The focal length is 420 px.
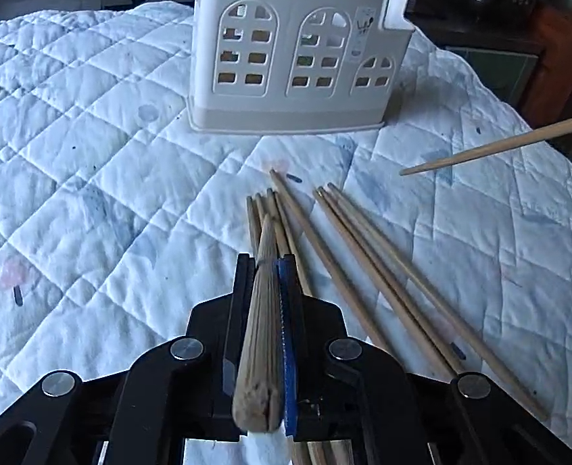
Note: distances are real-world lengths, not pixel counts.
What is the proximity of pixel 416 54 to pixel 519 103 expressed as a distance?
2.456 feet

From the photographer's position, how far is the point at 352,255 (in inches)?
11.38

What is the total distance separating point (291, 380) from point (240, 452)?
0.477 feet

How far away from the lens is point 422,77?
512mm

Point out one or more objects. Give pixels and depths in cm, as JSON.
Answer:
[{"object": "smooth white plastic holder", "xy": [298, 56], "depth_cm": 31.2}, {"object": "quilted white cloth", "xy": [60, 157], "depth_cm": 29.6}]

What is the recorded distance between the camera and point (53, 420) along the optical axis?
0.181 ft

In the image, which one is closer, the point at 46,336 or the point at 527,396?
the point at 46,336

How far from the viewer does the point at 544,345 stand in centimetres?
25.9

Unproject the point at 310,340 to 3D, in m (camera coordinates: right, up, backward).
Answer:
(0.005, -0.022, -0.083)

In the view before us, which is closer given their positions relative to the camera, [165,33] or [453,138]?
[453,138]

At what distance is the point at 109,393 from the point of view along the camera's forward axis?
70 mm

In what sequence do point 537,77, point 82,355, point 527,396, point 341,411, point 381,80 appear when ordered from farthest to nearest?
1. point 537,77
2. point 381,80
3. point 527,396
4. point 82,355
5. point 341,411

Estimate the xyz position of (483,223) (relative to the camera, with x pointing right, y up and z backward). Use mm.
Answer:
(172, 3, -338)

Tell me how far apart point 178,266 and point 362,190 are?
6.40 inches

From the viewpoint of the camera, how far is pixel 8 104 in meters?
0.322

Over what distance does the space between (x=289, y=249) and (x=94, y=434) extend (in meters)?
0.218

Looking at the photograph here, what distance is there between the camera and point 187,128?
34.7 cm

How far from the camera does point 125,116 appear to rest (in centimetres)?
34.4
